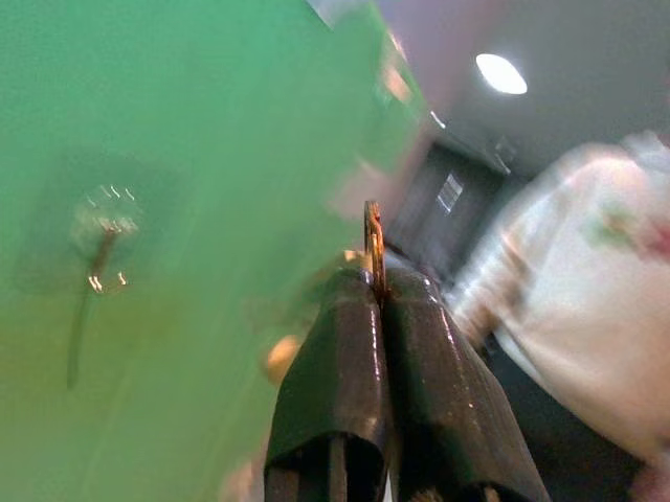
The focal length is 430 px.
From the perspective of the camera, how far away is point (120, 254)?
14.3cm

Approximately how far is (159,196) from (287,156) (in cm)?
6.9

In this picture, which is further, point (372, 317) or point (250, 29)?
point (250, 29)

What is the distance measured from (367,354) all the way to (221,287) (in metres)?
0.15

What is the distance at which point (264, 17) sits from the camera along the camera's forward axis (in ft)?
0.49

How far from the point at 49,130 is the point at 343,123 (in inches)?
5.77

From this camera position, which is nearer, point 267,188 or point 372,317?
point 372,317

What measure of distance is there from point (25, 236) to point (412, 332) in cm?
10.9

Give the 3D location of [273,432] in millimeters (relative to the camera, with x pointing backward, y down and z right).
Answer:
(-62, 26, -9)

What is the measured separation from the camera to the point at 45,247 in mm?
121

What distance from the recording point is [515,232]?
32.79 inches

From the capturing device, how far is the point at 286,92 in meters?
0.18

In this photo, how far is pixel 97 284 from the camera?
140mm

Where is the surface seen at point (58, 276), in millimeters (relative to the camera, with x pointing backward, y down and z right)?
(-128, 8, -84)

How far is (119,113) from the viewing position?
121 mm

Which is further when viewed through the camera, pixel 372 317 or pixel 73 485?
pixel 73 485

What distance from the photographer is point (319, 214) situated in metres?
0.25
